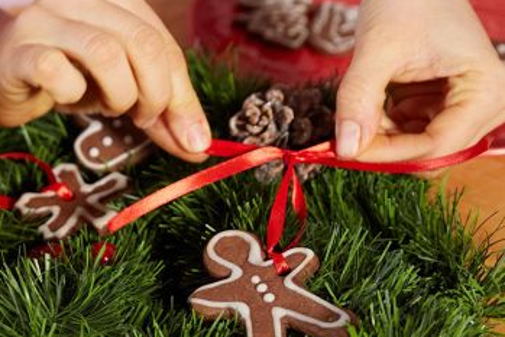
The distance from the pine cone at (284,125) to the gingerbread man cookie at (266,297) is 0.095 m.
The estimated depth of the gingerbread man cookie at (266,297) from the camera is 0.584 m.
The Euclidean distance from the spot at pixel (245,311) to the spot at pixel (94,136) measures 0.141 m.
As the crow flies, the spot at pixel (13,93) to the spot at pixel (20,71) is 0.030 m.
Measured from the camera, the spot at pixel (245,311) is 0.583 m away.
